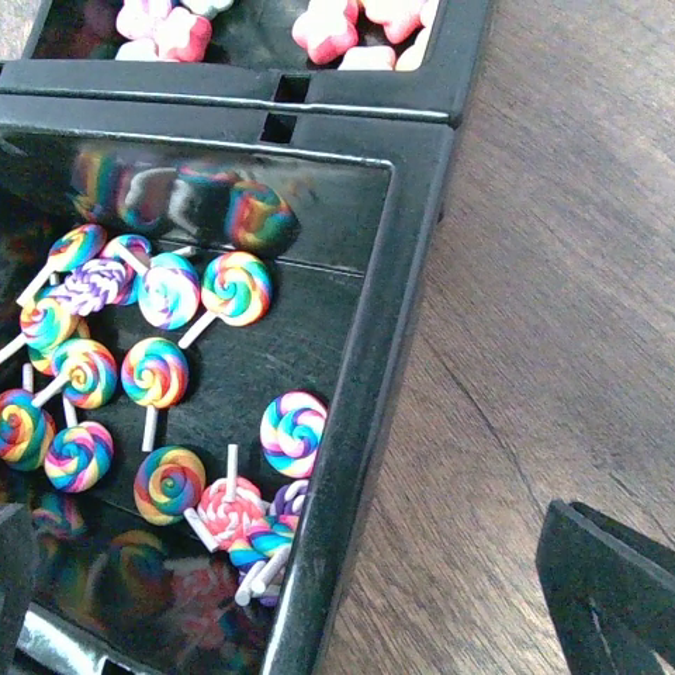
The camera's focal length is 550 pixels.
sideways and vertical correction to aim the gripper at the black tray at column 249, row 49? [inches]
0.6 left; 3.3 up
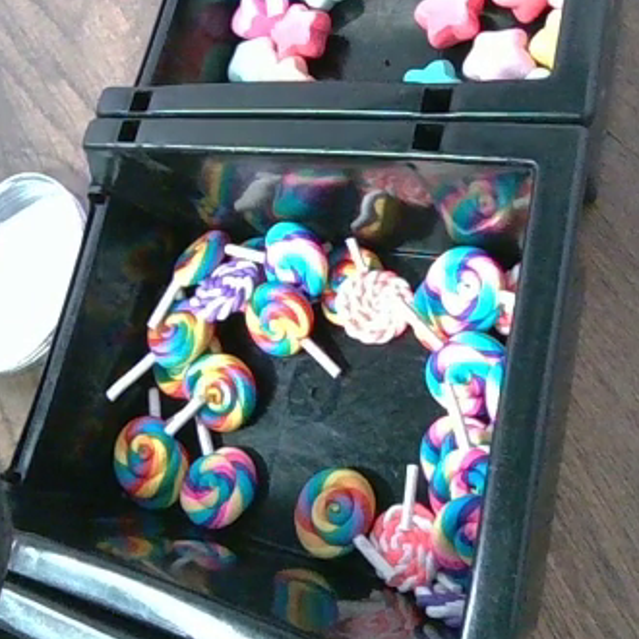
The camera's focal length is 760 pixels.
sideways and vertical correction to aim the gripper at the black tray at column 273, row 616? [inches]
0.6 left; 2.7 down
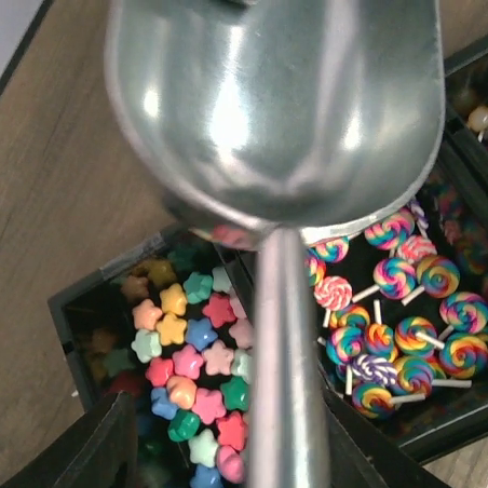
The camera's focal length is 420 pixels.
sideways and vertical correction to aim the gripper at the scoop? [inches]
0.5 right; 2.4 up
